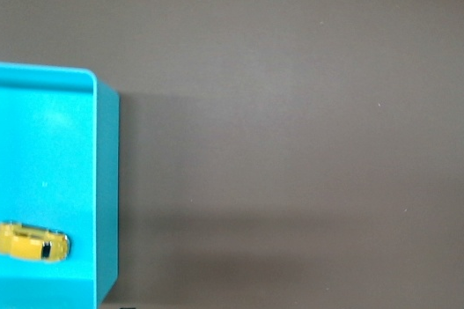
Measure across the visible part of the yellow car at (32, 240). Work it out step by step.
Real span ≈ 4.8 cm
Edge pixels: (28, 259), (35, 227)
Span in the image = √((35 - 28)² + (259 - 227)²) = 33 px
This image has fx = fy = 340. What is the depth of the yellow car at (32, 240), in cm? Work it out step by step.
Depth = focal length · real span / span in the image = 340 · 4.8 / 33 = 49.5 cm
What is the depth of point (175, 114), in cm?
51.9
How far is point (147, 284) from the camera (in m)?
0.555
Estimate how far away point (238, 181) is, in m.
0.538
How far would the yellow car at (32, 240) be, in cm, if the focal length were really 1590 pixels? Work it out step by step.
Depth = focal length · real span / span in the image = 1590 · 4.8 / 33 = 231.3 cm
